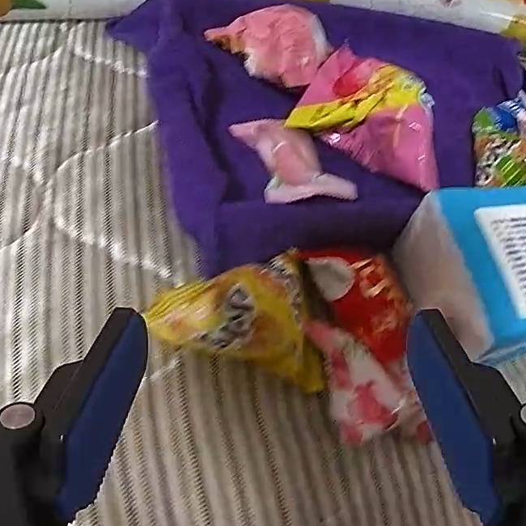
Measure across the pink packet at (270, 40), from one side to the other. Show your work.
Real size ≈ 5.6 cm
Edges: (247, 70), (298, 6)
Size in pixels = √((298 − 247)² + (70 − 6)²) = 82 px
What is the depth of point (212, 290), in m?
0.185
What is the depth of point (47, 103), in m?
0.299
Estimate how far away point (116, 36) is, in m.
0.350
